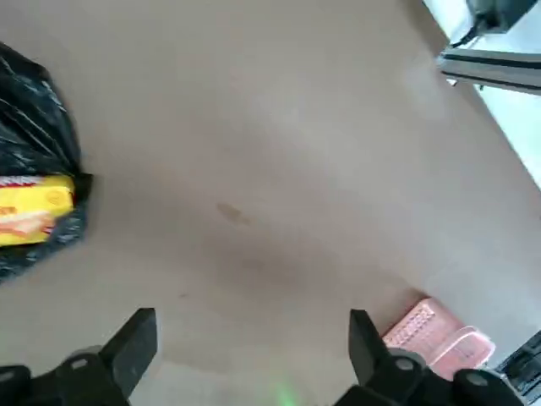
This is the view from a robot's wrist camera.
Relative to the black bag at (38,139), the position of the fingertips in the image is lower.
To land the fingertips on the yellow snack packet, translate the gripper 13.1in to the left, 0.9in up and 11.8in forward.
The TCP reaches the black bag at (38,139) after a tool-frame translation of 12.1in to the left, 4.1in up and 11.3in forward.
